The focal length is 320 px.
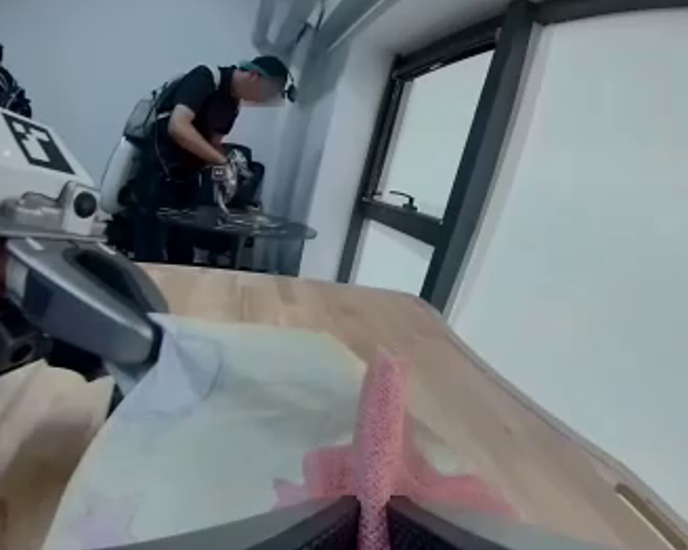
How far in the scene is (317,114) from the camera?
1.986 meters

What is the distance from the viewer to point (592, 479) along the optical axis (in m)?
0.250

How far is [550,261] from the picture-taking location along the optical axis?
78.6cm

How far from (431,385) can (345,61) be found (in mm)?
1838

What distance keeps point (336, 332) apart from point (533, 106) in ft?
3.255

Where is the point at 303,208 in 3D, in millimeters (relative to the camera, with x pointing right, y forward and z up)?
(-252, 1976, 409)

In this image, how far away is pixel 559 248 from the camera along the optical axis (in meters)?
0.766

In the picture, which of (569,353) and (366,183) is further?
(366,183)

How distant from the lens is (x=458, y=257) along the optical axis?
107.9 centimetres

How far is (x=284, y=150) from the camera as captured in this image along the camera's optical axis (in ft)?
7.908

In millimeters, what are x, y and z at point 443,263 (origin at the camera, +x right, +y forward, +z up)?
(345, 1075, 47)

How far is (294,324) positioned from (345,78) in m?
1.645

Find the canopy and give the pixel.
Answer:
(231, 422)

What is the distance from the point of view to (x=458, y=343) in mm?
569

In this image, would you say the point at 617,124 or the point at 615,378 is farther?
the point at 617,124

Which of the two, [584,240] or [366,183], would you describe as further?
[366,183]

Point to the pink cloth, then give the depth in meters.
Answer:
[374,530], 0.081 meters

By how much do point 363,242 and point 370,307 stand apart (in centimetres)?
131.0

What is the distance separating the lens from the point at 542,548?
48 millimetres
